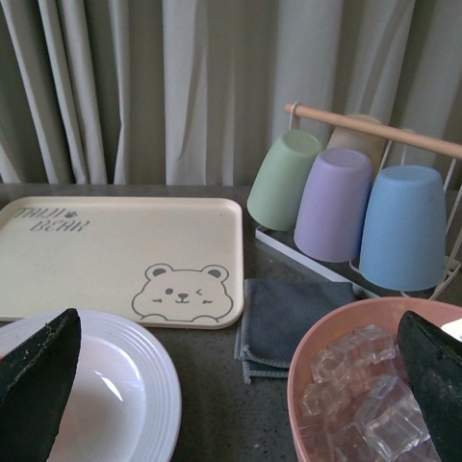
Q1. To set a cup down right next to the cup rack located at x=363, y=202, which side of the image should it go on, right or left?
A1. Right

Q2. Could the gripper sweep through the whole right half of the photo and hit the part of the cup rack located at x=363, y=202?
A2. Yes

